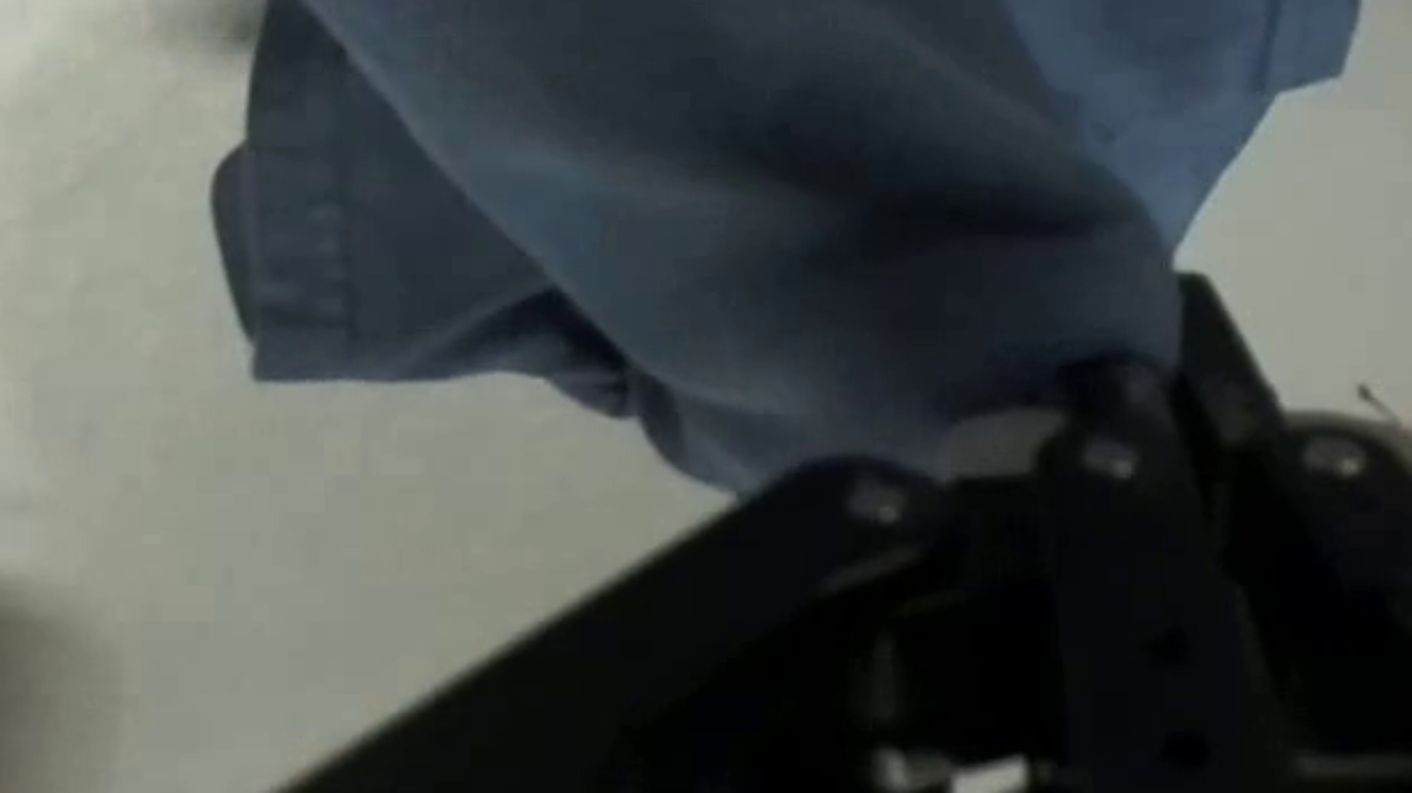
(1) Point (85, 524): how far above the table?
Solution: 0 mm.
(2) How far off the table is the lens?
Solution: 262 mm.
